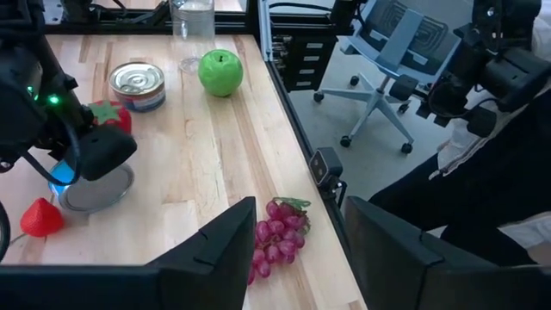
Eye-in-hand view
Input: If I drag the green apple straight away from the red tomato located at (109, 111), which way does it move in the image, left or right?
Output: right
Input: Wiping the photo from its left edge toward its right edge, which gets reached sooner, the red tomato located at (109, 111) or the green apple?
Output: the red tomato
